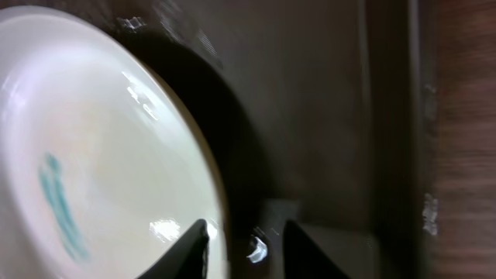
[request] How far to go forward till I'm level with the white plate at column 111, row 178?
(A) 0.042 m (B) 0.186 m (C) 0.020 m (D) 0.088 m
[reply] (A) 0.042 m
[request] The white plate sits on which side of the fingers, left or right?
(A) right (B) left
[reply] (B) left
